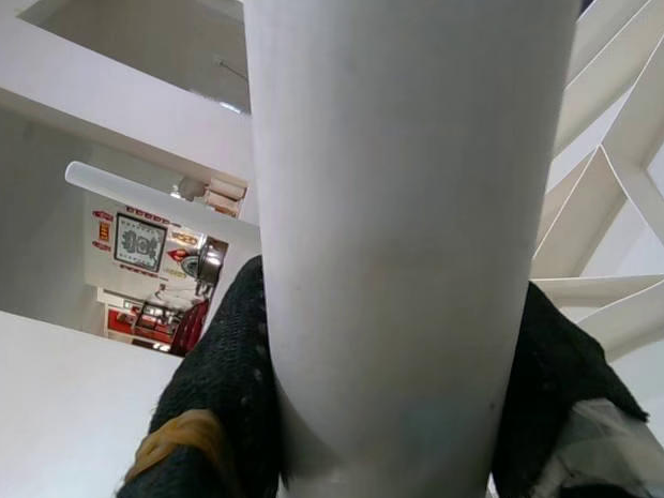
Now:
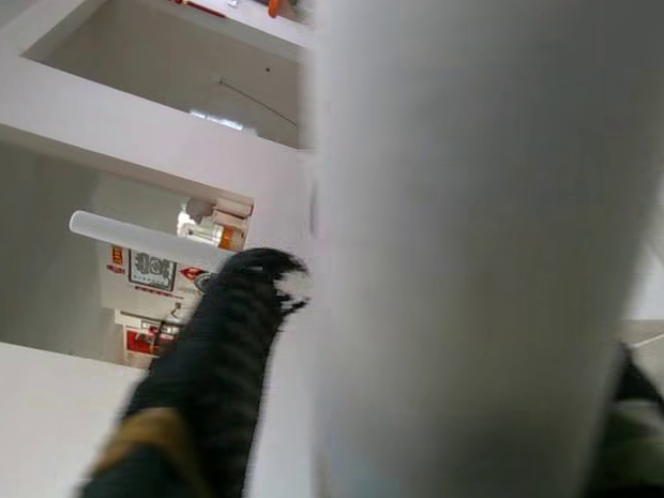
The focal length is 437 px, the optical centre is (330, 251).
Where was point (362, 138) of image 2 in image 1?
out of view
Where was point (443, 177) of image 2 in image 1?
out of view
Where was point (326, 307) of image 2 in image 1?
moved
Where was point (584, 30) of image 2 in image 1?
out of view
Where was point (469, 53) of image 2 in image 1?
out of view
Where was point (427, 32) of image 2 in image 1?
out of view
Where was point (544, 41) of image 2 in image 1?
out of view
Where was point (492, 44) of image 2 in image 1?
out of view
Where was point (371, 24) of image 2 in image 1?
out of view
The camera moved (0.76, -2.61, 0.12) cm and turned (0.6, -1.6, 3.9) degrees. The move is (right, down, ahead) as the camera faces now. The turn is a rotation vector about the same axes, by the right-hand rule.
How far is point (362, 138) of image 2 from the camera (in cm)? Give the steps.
Match in image 1: out of view, so can't triangulate
Depth by eye ≈ 4.9 cm
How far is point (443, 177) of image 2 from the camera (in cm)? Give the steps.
Match in image 1: out of view, so can't triangulate
Depth by eye ≈ 4.5 cm
